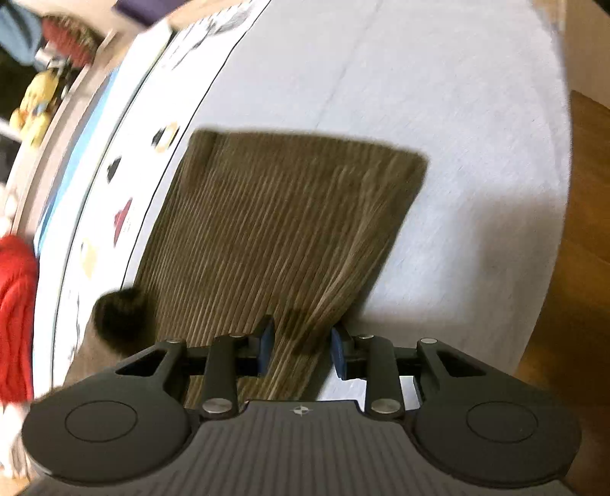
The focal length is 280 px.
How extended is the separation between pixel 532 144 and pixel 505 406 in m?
0.170

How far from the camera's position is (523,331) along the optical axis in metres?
0.117

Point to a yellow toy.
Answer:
(36,107)

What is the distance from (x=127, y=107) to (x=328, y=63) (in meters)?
0.526

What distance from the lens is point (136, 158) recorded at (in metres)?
0.394

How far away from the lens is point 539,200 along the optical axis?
4.92 inches

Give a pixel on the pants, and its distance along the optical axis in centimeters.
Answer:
(286, 221), 18.6 centimeters

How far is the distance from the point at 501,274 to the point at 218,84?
377mm

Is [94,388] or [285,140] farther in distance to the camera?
[285,140]

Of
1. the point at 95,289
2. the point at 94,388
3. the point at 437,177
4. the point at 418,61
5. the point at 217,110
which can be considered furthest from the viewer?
the point at 95,289

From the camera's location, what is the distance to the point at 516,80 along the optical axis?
138mm

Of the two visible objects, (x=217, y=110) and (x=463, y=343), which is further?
(x=217, y=110)

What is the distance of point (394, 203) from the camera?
6.53 inches

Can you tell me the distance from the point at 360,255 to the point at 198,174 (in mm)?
168

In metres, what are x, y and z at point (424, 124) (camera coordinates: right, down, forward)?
(0.085, -0.092, 0.171)

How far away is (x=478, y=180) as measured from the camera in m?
0.147

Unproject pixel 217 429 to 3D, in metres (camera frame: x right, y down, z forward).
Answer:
(-0.017, 0.035, 0.049)

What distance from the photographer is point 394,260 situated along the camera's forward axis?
164 millimetres

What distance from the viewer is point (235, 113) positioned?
0.920 ft
